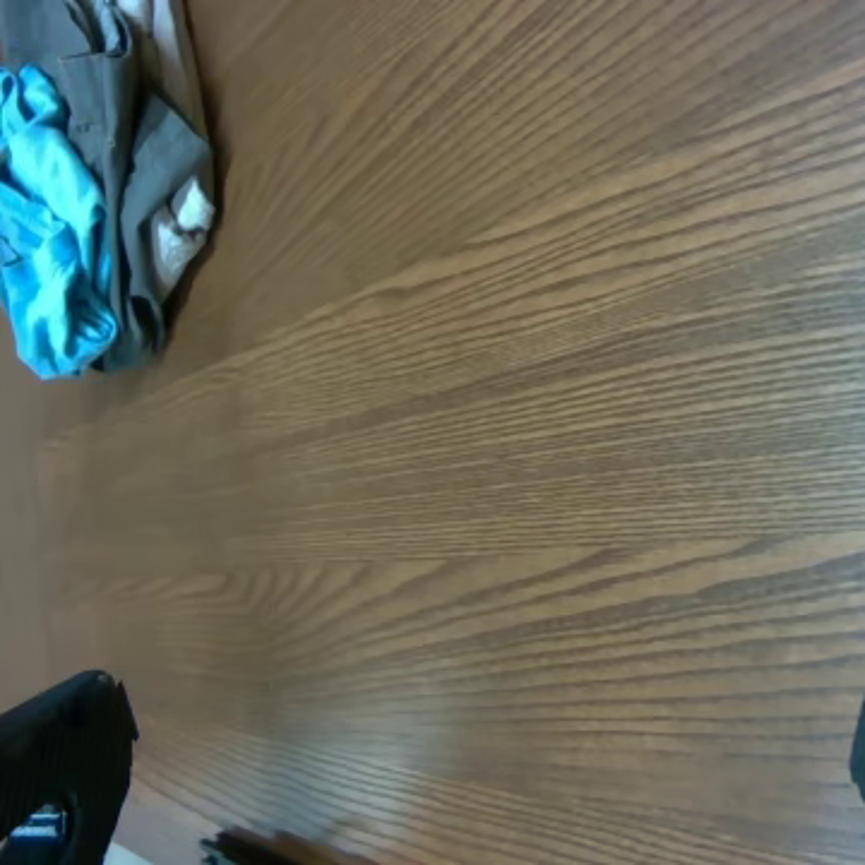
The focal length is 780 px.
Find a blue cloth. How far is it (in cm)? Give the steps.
Pixel: (37, 200)
Edges: (25, 65), (54, 376)
Span in pixels = sqrt((54 - 25)^2 + (376 - 65)^2) = 312 px
Real span ≈ 25.3 cm
Depth = focal length * real span / span in pixels = 780 * 25.3 / 312 = 63.2 cm
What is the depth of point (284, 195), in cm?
52.6
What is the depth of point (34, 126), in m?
0.611
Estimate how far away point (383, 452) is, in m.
0.460
